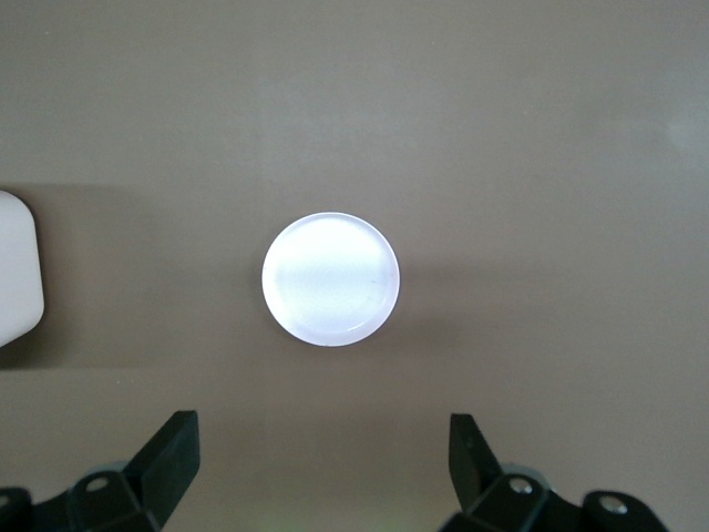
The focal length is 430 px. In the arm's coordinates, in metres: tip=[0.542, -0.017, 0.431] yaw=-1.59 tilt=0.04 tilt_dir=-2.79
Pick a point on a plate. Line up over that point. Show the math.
Plate: at (330, 266)
Where the gripper would land: (342, 264)
Error right in the picture: about -0.016 m
Error up in the picture: about -0.002 m
Picture right, in the arm's axes = (cos(yaw), sin(yaw)) = (cos(-1.59), sin(-1.59)) = (-0.019, -1.000)
Picture up, in the arm's axes = (-sin(yaw), cos(yaw)) = (1.000, -0.019)
Move = error right * picture right + error up * picture up = -0.016 * (-0.019, -1.000) + (-0.002) * (1.000, -0.019) = (-0.002, 0.016) m
Goal = tip + move = (0.542, -0.017) + (-0.002, 0.016) = (0.540, -0.001) m
Length of the move = sqrt((-0.002)^2 + 0.016^2) = 0.016 m
Lined up before moving (within 0.02 m)? 0.016 < 0.02, so yes
